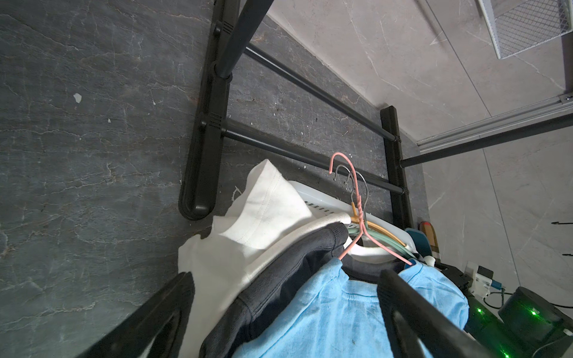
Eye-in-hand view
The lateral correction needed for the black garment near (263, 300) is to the left.
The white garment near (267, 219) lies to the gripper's left.
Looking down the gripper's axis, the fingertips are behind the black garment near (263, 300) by 3.4 cm.
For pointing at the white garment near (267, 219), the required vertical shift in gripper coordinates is down.
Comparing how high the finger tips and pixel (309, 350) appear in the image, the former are higher.
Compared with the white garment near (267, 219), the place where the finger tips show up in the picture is lower.
